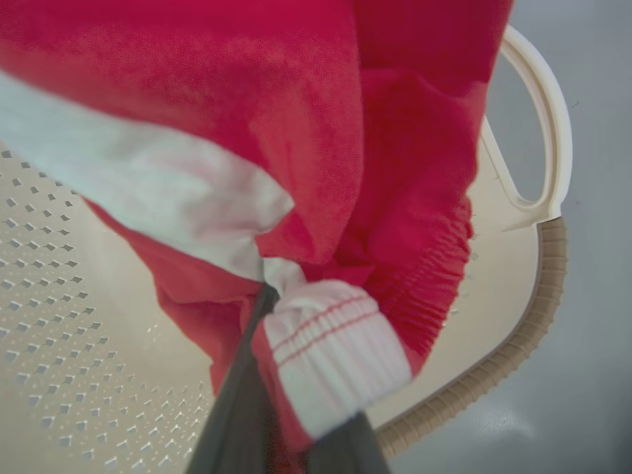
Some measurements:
Prompt: Calculate the distance from the basket seen at (548, 297) to the spot at pixel (150, 438).
[A] 0.22m
[B] 0.05m
[C] 0.11m
Response: A

Prompt: Which is closer to the camera if you compare the basket seen at (548, 297) and the spot at pixel (584, 104)?
[A] the basket seen at (548, 297)
[B] the spot at pixel (584, 104)
Response: A

Prompt: How far into the scene is the spot at pixel (58, 324), counting from the camera?
[A] 0.19m
[B] 0.09m
[C] 0.04m
[D] 0.40m
Response: A

Prompt: Between the spot at pixel (150, 438) and the spot at pixel (417, 414), what's closest to the camera?
[A] the spot at pixel (150, 438)
[B] the spot at pixel (417, 414)
Response: B

Prompt: Next, the distance between the spot at pixel (27, 340) and the spot at pixel (621, 237).
[A] 0.52m
[B] 1.29m
[C] 0.82m
Response: A

Prompt: What distance is there between the spot at pixel (584, 104) and the spot at pixel (58, 324)?
[A] 0.52m
[B] 0.84m
[C] 2.23m
[D] 1.37m
Response: A

Prompt: What's the z-distance of the spot at pixel (27, 340) from the camera?
[A] 0.27m
[B] 0.16m
Response: B

